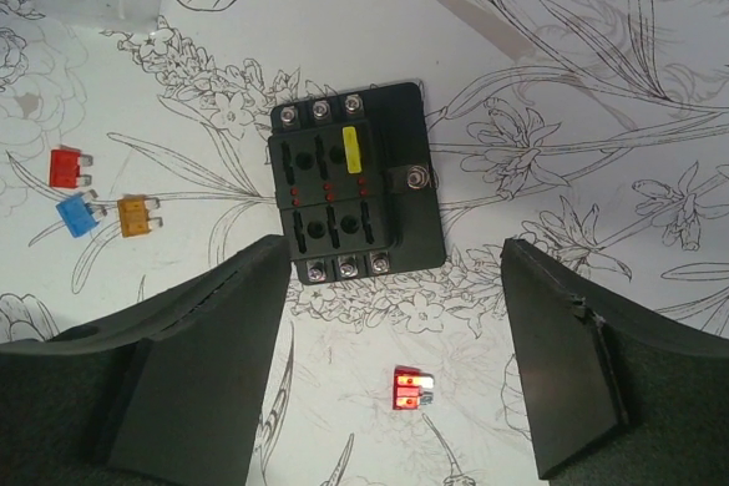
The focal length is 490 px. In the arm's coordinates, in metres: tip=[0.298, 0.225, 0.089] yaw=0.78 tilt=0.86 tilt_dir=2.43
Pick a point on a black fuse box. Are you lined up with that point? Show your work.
Black fuse box: pixel (350, 152)
Spot straight below the gripper: (405, 225)
Offset right in the picture ~ -0.020 m
Offset up in the picture ~ 0.032 m
Picture right, in the arm's axes = (cos(yaw), sin(yaw)) = (cos(0.78), sin(0.78)) = (0.711, 0.703)
Picture up, in the arm's axes = (-sin(yaw), cos(yaw)) = (-0.703, 0.711)
Move = offset right * picture right + offset up * picture up = -0.020 * (0.711, 0.703) + 0.032 * (-0.703, 0.711) = (-0.037, 0.009) m
New position = tip + move = (0.298, 0.225) + (-0.037, 0.009) = (0.261, 0.234) m
Distance to move = sqrt((-0.037)**2 + 0.009**2) = 0.038 m
Lined up (within 0.02 m)? 0.038 >= 0.02, so no
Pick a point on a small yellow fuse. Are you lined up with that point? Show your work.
Small yellow fuse: pixel (133, 208)
Spot straight below the gripper: (405, 225)
Offset right in the picture ~ -0.134 m
Offset up in the picture ~ 0.006 m
Picture right, in the arm's axes = (cos(yaw), sin(yaw)) = (cos(0.78), sin(0.78)) = (0.711, 0.703)
Picture up, in the arm's axes = (-sin(yaw), cos(yaw)) = (-0.703, 0.711)
Move = offset right * picture right + offset up * picture up = -0.134 * (0.711, 0.703) + 0.006 * (-0.703, 0.711) = (-0.099, -0.090) m
New position = tip + move = (0.298, 0.225) + (-0.099, -0.090) = (0.199, 0.135) m
Distance to move = sqrt((-0.099)**2 + (-0.090)**2) = 0.134 m
Lined up (within 0.02 m)? 0.134 >= 0.02, so no
